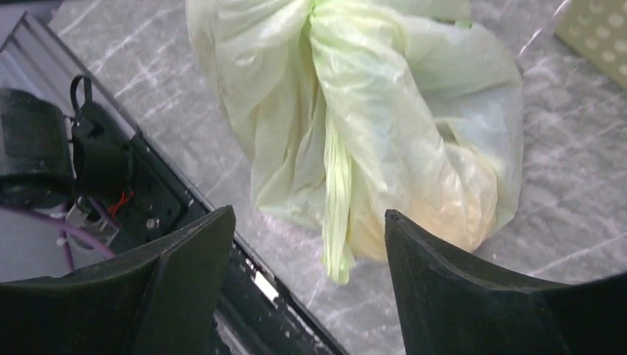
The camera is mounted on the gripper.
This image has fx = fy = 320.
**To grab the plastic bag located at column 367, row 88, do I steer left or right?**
right

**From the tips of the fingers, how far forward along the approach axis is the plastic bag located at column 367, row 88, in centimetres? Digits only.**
5.5

